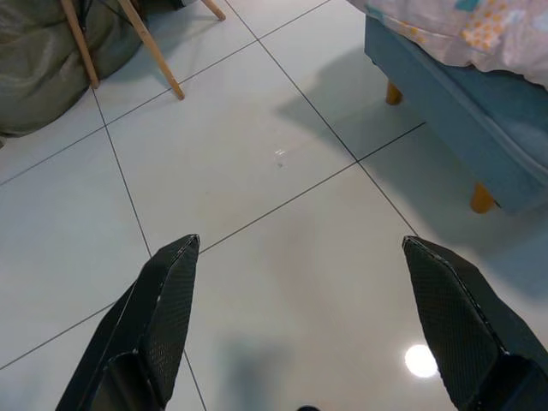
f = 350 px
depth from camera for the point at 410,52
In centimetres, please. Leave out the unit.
58.5
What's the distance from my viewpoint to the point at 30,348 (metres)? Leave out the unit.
0.837
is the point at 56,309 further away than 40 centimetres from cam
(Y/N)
Y
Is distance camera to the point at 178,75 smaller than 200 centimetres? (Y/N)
Y
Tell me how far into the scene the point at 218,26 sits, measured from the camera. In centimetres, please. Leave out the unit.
123.7
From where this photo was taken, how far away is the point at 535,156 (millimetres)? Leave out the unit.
438
